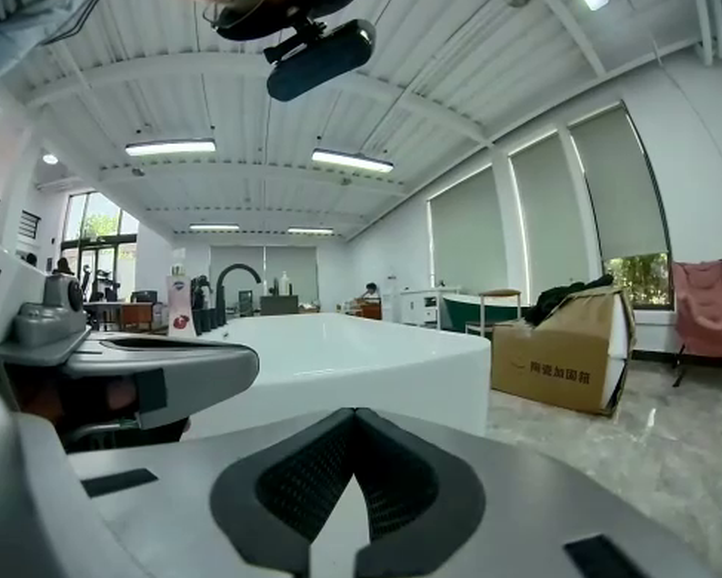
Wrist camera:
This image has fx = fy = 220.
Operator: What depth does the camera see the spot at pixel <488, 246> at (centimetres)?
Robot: It's about 286.9 cm away.
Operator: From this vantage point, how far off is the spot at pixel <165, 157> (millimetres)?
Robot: 2420 mm or so.
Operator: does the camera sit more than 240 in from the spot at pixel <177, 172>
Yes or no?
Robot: no
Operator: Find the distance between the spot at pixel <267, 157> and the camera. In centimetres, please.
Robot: The camera is 300.6 cm from the spot at pixel <267, 157>.
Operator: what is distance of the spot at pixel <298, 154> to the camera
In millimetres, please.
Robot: I'd say 3037 mm.
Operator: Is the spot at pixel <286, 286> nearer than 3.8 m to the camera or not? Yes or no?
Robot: yes
